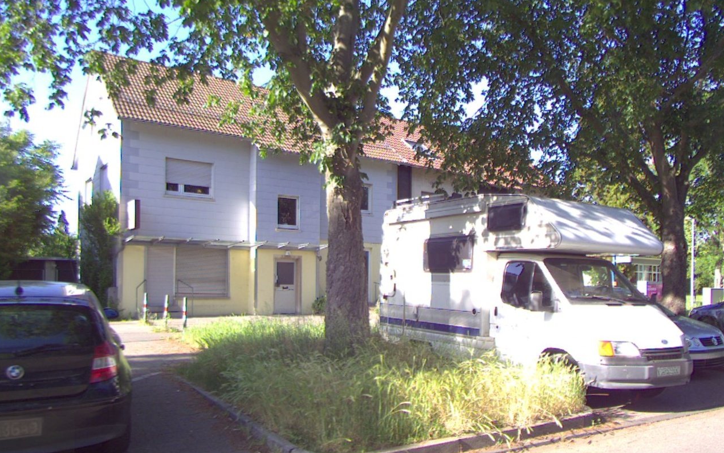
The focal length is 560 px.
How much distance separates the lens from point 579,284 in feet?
29.5

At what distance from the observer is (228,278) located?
21283 millimetres

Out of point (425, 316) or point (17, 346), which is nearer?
point (17, 346)

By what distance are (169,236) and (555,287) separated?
587 inches

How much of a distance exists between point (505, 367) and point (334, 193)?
10.4 ft

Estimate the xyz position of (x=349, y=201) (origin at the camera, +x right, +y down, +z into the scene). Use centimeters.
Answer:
(-18, -33, 778)

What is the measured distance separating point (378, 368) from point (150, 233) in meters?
16.0

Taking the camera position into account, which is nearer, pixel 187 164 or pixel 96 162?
pixel 187 164

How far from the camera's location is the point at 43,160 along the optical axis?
85.7ft

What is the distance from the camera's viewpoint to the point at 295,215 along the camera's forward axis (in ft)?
74.0

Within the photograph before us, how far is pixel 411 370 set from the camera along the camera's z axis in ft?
21.4

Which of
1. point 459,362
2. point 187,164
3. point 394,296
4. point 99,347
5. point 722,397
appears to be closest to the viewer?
point 99,347

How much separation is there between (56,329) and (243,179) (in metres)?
17.5

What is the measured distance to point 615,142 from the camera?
1088cm

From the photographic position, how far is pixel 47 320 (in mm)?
4634

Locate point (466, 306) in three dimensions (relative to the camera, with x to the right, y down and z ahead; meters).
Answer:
(1.56, 1.16, 8.39)

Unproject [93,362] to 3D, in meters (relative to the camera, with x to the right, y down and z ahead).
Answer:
(-2.07, 1.01, 4.25)

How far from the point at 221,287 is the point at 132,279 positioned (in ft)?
10.8

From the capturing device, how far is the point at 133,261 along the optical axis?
63.3 ft

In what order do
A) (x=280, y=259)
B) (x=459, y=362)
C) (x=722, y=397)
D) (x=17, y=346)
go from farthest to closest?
(x=280, y=259) > (x=722, y=397) > (x=459, y=362) > (x=17, y=346)

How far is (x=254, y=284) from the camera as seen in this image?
21.2m

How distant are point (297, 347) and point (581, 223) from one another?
4.06 meters

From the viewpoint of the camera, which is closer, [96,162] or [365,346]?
[365,346]
